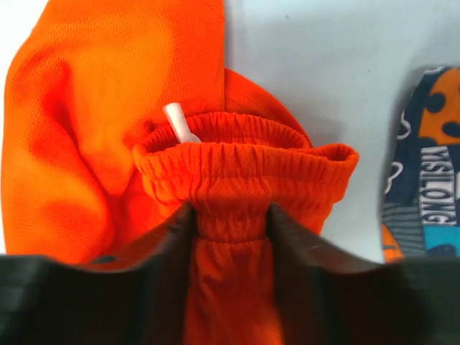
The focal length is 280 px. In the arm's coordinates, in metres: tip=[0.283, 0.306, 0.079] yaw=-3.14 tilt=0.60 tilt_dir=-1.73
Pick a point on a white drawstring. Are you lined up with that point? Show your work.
White drawstring: pixel (177, 118)
Where the gripper would land if lowered straight down: (230, 205)
Offset right in the picture ≈ -0.026 m
Offset up in the picture ≈ 0.046 m
Picture right, in the arm's axes = (cos(yaw), sin(yaw)) = (cos(-3.14), sin(-3.14)) = (-1.000, -0.002)
Picture up, in the arm's axes = (-sin(yaw), cos(yaw)) = (0.002, -1.000)
Move = offset right × picture right + offset up × picture up = -0.026 × (-1.000, -0.002) + 0.046 × (0.002, -1.000) = (0.026, -0.046) m
New position = tip + move = (0.283, 0.306) + (0.026, -0.046) = (0.309, 0.260) m
Length of the move = √(0.026² + (-0.046)²) = 0.053 m
Lined up (within 0.02 m)? 0.053 ≥ 0.02, so no
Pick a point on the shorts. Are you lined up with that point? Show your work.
Shorts: pixel (108, 144)
Where the gripper would land if lowered straight down: (230, 205)
Offset right in the picture ≈ -0.064 m
Offset up in the picture ≈ 0.032 m
Picture right, in the arm's axes = (cos(yaw), sin(yaw)) = (cos(-3.14), sin(-3.14)) = (-1.000, -0.002)
Picture up, in the arm's axes = (-sin(yaw), cos(yaw)) = (0.002, -1.000)
Move = offset right × picture right + offset up × picture up = -0.064 × (-1.000, -0.002) + 0.032 × (0.002, -1.000) = (0.064, -0.032) m
New position = tip + move = (0.283, 0.306) + (0.064, -0.032) = (0.347, 0.274) m
Length of the move = √(0.064² + (-0.032)²) = 0.072 m
Lined up (within 0.02 m)? 0.072 ≥ 0.02, so no
